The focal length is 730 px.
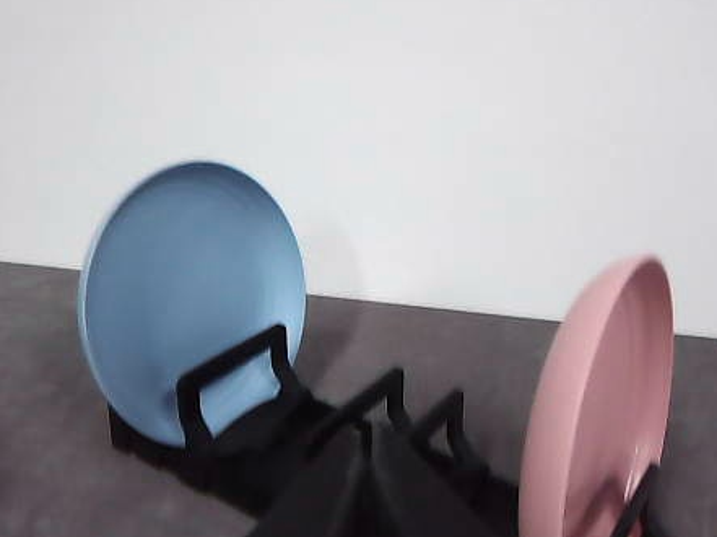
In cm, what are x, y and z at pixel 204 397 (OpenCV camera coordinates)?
(-10.8, 9.0, 51.4)

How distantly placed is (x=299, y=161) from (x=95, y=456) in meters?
0.350

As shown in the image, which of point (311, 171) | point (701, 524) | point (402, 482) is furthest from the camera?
point (311, 171)

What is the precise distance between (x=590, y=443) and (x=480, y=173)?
1.168 ft

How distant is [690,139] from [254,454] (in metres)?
0.475

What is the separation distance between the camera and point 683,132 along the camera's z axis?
26.33 inches

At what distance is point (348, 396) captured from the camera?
0.609 meters

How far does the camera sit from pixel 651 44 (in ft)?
2.126

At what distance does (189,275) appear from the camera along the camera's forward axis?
533mm

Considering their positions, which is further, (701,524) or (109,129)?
(109,129)

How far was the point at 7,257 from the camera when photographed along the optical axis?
0.845 meters

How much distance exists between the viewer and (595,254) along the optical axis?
28.51 inches

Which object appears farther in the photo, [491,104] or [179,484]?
[491,104]

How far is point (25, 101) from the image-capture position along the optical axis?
77.3 centimetres

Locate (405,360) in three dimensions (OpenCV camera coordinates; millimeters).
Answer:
(43, 83, 664)

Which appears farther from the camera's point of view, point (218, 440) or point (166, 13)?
point (166, 13)

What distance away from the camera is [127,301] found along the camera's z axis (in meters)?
0.481

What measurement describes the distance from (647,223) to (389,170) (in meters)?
0.254

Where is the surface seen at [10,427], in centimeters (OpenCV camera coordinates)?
(-25.9, 11.8, 55.2)

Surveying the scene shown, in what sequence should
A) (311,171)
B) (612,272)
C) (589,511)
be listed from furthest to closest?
(311,171) → (589,511) → (612,272)

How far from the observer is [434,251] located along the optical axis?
2.467ft

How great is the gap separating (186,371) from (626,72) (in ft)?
1.508

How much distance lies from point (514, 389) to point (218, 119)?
1.282 feet
